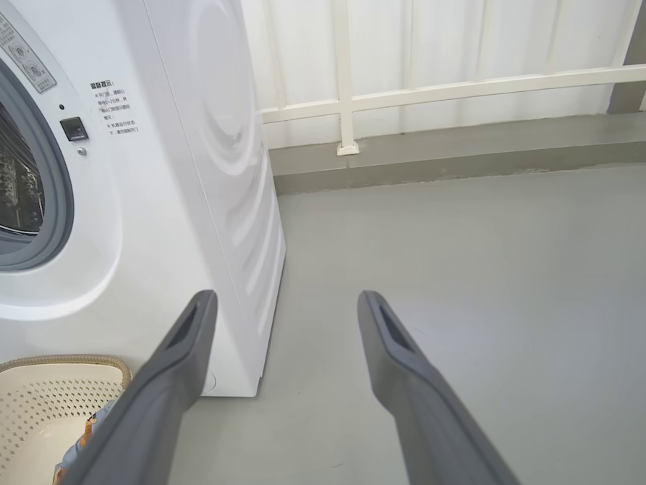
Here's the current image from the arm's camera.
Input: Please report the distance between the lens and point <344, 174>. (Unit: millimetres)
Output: 1131
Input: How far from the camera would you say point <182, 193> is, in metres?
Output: 0.35
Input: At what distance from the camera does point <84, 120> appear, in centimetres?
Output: 32
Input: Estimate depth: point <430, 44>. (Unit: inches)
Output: 42
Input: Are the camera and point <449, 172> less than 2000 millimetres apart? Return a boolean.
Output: True
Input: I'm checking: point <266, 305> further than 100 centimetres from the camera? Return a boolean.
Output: False
